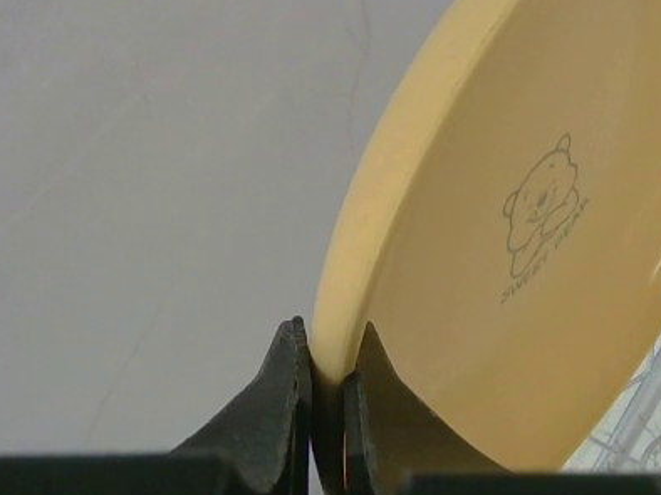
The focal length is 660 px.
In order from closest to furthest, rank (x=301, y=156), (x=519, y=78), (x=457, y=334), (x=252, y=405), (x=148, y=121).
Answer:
1. (x=252, y=405)
2. (x=519, y=78)
3. (x=457, y=334)
4. (x=148, y=121)
5. (x=301, y=156)

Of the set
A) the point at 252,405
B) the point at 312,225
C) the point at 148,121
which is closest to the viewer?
the point at 252,405

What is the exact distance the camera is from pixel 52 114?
10.19 inches

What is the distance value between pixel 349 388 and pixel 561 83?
0.098 m

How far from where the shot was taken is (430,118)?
99mm

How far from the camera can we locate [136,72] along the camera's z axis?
26.9cm

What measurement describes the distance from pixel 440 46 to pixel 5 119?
20.4 cm

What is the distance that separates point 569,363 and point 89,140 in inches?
8.05

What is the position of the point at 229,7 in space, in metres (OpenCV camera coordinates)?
(-0.043, -0.101, 0.277)

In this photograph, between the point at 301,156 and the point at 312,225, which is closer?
the point at 301,156

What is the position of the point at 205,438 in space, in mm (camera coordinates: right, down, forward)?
(-16, 24, 82)

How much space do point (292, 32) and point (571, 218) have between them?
16.4 centimetres

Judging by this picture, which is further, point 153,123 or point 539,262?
point 153,123

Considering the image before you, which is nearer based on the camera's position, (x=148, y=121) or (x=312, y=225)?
(x=148, y=121)

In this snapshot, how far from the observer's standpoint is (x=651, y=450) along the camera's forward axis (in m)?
0.346

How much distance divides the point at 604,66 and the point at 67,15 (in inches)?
7.49

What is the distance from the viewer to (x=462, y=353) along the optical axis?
184 mm

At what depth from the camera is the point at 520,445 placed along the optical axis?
21.4 centimetres

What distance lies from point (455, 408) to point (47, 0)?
0.201m

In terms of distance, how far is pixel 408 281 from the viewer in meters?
0.147

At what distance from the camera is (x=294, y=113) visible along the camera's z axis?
318 mm

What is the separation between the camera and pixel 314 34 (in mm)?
305

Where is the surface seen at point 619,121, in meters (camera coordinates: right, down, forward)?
(0.082, -0.036, 0.185)
